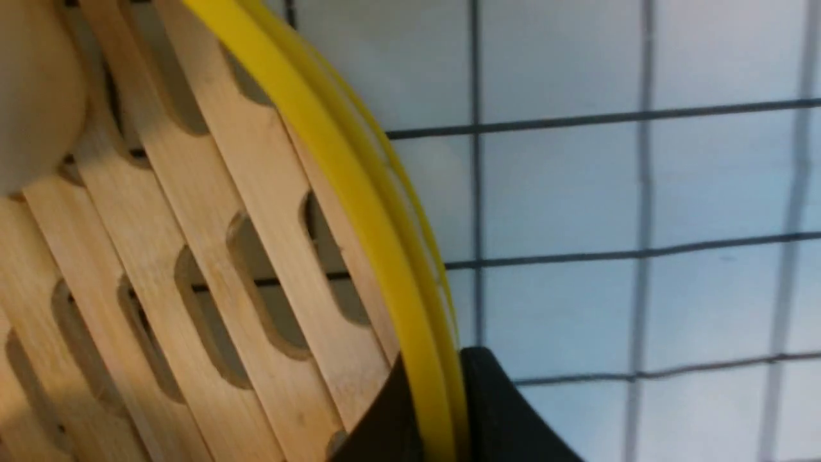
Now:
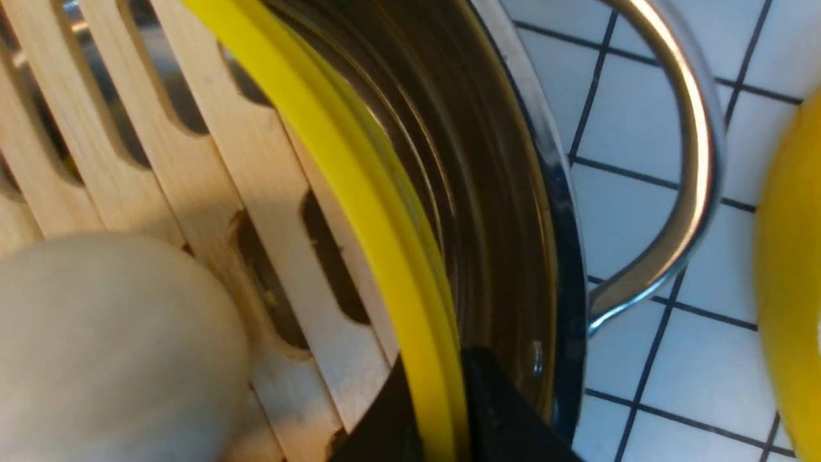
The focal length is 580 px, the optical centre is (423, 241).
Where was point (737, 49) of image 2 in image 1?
out of view
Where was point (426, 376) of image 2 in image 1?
moved
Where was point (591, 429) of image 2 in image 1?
out of view
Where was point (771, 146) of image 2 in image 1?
out of view
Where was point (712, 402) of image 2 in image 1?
out of view
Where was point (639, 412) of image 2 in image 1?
out of view
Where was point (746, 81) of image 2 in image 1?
out of view
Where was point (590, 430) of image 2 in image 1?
out of view
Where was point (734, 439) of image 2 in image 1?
out of view
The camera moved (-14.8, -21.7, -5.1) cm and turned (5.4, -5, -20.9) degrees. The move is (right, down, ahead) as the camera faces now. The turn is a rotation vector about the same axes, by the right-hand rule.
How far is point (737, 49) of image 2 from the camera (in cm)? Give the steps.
In image 1: out of view, so can't triangulate
Depth ≈ 19.3 cm
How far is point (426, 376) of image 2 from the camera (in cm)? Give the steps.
In image 1: it moved, so can't triangulate
Depth ≈ 8.0 cm
